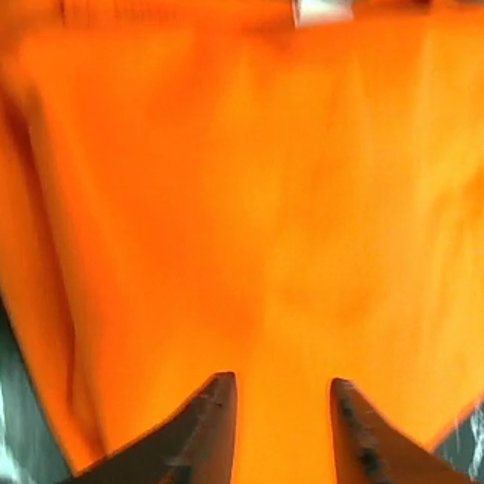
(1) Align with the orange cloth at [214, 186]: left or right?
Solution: Left
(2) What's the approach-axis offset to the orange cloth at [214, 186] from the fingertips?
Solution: 7 centimetres
